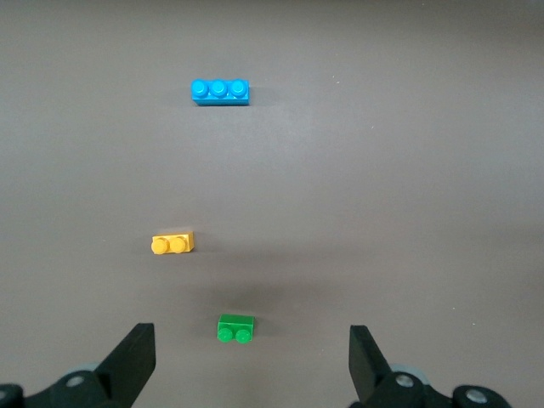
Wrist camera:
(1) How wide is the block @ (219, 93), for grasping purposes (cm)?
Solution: 4.2 centimeters.
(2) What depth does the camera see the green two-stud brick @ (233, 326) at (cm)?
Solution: 58.9 centimeters.
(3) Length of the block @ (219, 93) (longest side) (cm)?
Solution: 9.5 centimeters.
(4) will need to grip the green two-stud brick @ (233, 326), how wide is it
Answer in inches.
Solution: 1.7 inches.
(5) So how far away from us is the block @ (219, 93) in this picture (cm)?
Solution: 54.5 centimeters.
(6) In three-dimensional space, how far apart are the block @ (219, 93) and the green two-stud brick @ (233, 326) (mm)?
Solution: 406 millimeters.
